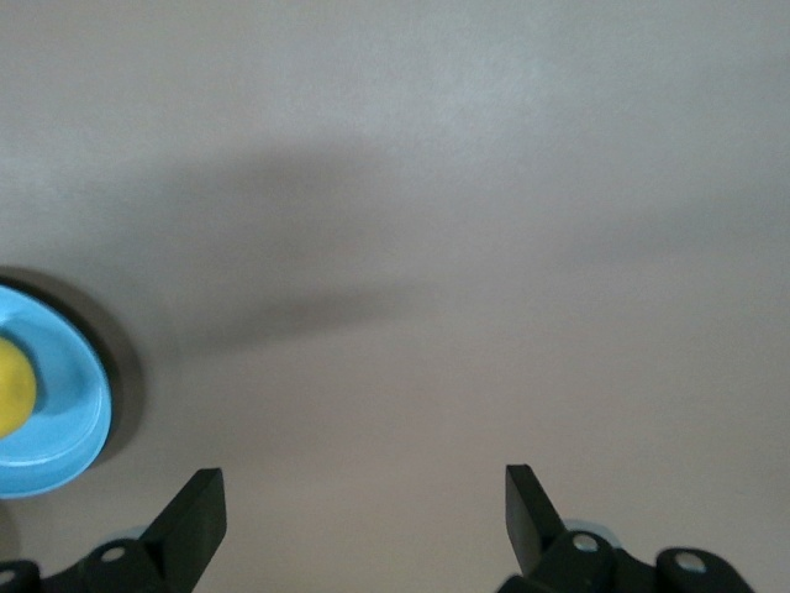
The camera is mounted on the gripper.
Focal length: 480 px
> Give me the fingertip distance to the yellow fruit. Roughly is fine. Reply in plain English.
The gap from the gripper tips to the yellow fruit is around 35 centimeters.
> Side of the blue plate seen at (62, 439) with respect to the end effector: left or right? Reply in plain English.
Compared with the jaws, the blue plate is off to the left.
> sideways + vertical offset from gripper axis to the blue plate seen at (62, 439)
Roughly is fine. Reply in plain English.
The alignment correction needed for the blue plate seen at (62, 439) in the end effector's frame is 28 centimeters left and 9 centimeters down.
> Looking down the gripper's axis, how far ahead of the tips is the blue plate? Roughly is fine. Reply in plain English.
The along-axis distance from the fingertips to the blue plate works out to 25 centimeters.
